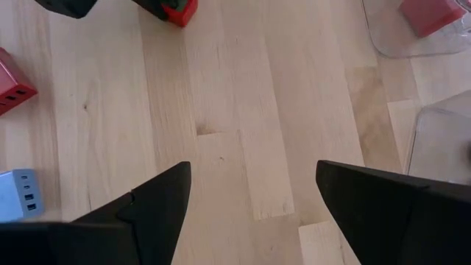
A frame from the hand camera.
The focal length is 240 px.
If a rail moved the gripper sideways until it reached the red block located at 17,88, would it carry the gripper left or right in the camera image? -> left
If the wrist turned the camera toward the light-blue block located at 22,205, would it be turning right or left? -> left
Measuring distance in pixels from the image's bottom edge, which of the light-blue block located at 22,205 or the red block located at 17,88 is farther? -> the red block
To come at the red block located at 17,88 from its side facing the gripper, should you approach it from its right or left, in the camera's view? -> right
